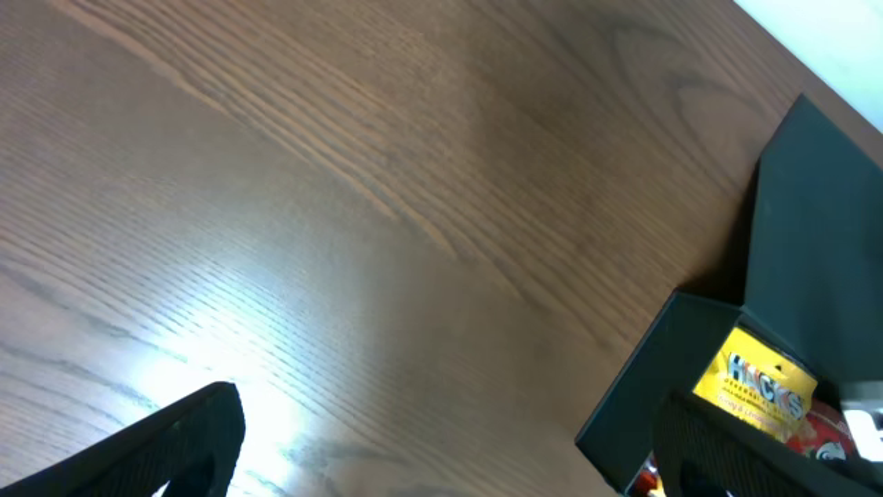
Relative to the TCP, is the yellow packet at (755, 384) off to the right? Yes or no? Yes.
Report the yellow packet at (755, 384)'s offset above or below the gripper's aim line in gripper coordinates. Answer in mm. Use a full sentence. The up/down offset of the yellow packet at (755, 384) from the tool axis, in gripper coordinates, is 192 millimetres down.
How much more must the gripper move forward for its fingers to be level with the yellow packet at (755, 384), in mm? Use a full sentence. The along-axis distance from the fingertips to the yellow packet at (755, 384) works out to 212 millimetres.
